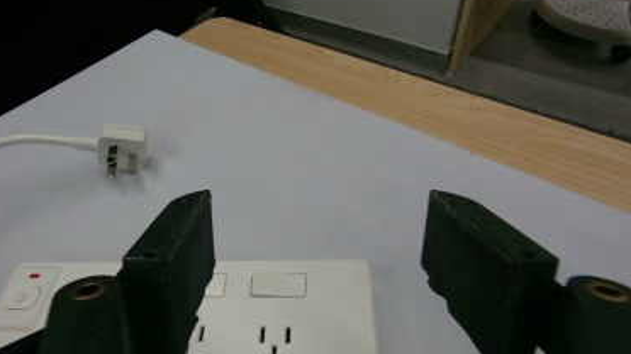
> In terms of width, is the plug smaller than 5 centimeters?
yep
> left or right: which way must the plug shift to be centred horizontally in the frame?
right
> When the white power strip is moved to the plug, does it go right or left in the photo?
left
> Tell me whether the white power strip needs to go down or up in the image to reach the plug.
up
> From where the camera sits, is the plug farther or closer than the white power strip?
farther
